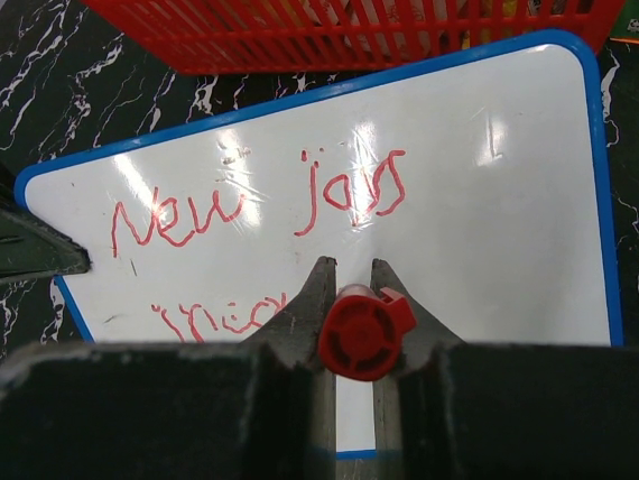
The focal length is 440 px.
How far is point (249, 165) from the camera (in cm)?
21.6
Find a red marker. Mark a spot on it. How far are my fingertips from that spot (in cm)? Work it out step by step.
Where the fingertips would meet: at (357, 273), depth ≈ 14.9 cm
Red marker: at (361, 331), depth ≈ 7.8 cm
Ahead = object depth − fingertip depth = 7.8 − 14.9 = -7.1 cm
Right of the fingertips ≈ 0.1 cm
Down from the fingertips ≈ 0.1 cm
Straight-line distance = √(ahead² + right² + down²) = √((-7.1)² + 0.1² + 0.1²) = 7.1 cm
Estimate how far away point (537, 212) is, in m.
0.198
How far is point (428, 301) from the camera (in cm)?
22.1
